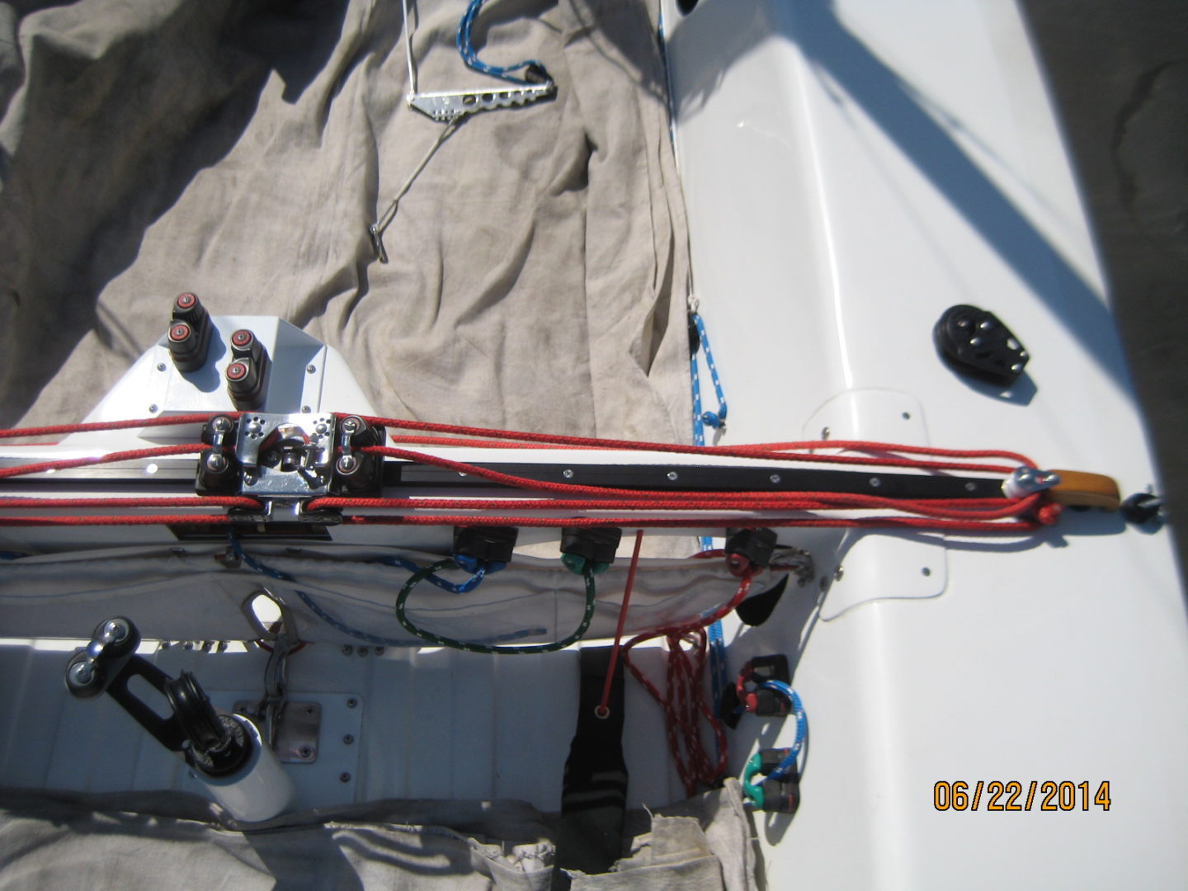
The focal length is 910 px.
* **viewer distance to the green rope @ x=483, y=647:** 93.8 cm
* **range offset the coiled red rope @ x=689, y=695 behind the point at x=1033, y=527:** 19.9 cm
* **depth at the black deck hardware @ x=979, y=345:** 93.8 cm
